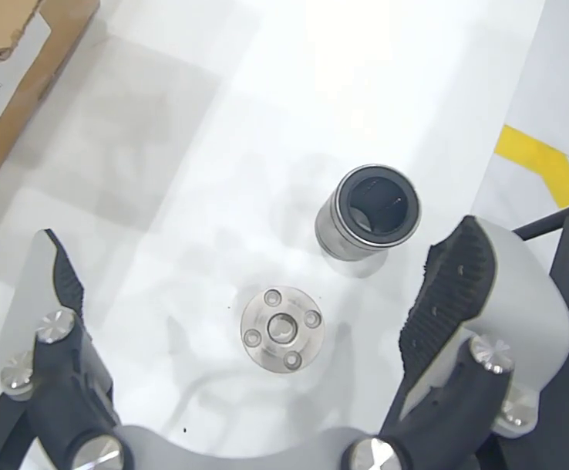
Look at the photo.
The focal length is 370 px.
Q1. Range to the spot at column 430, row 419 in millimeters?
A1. 71 millimetres

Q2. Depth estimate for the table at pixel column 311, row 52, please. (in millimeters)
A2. 320 millimetres

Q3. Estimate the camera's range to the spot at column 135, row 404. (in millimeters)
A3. 255 millimetres

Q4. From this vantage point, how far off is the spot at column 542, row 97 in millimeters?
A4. 1091 millimetres

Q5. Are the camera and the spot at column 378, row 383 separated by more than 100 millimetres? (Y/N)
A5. Y

